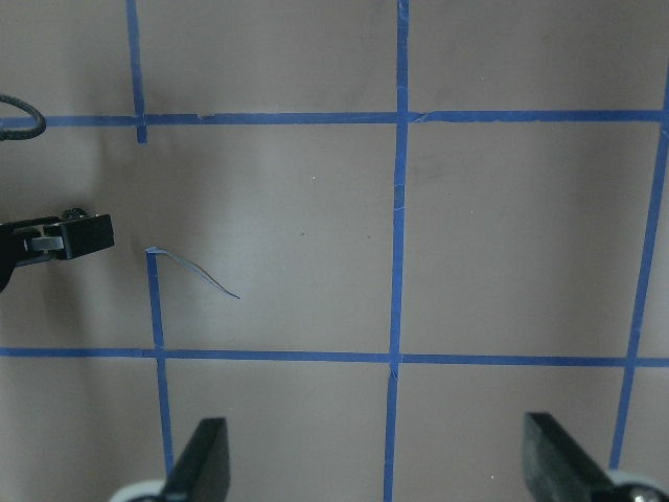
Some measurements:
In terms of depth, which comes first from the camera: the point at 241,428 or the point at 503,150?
the point at 503,150
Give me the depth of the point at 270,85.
445 mm
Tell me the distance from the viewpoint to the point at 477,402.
509 mm
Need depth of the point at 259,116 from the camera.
452 mm
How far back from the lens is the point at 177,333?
505 mm
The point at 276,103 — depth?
448 mm
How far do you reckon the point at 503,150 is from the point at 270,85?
224 mm
